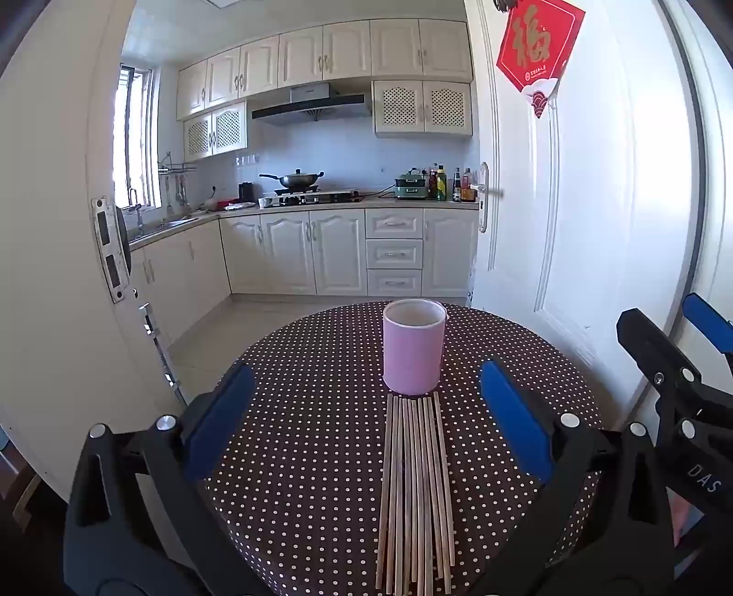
Query: Which of the open white door at (573, 206) or the pink cup at (415, 346) is the shorter distance from the camera?
Result: the pink cup
Query: what is distance between the spot at pixel (463, 508) and the round table at (293, 459)
Result: 6.7 inches
Query: I want to know how far the spot at pixel (533, 210) is from the camera.
Result: 23.6 inches
Query: Determine the distance from the pink cup at (415, 346) to the spot at pixel (354, 164).
Result: 86.1 inches
Query: Between the open white door at (573, 206) and the spot at pixel (242, 95), how far is it?
Result: 91.8 inches
Query: Is it the case that the round table at (293, 459) lies farther from the camera than the spot at pixel (242, 95)? True or false?
Result: false
Query: Quick sanity check: the spot at pixel (354, 164) more than 200 inches out from the camera? True or false?
Result: false
